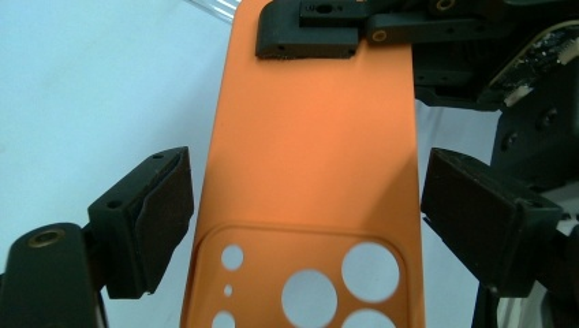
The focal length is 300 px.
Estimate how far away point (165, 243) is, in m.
0.076
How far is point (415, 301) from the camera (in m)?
0.079
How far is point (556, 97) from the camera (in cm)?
10.2
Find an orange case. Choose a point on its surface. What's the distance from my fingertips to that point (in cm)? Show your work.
Where the fingertips would meet: at (316, 169), depth ~ 11.2 cm
Orange case: at (310, 185), depth ~ 8.7 cm
Ahead = object depth - fingertip depth = 8.7 - 11.2 = -2.5 cm
Right of the fingertips ~ -0.4 cm
Down from the fingertips ~ 0.4 cm
Straight-line distance = sqrt(ahead**2 + right**2 + down**2) = sqrt((-2.5)**2 + (-0.4)**2 + 0.4**2) = 2.6 cm
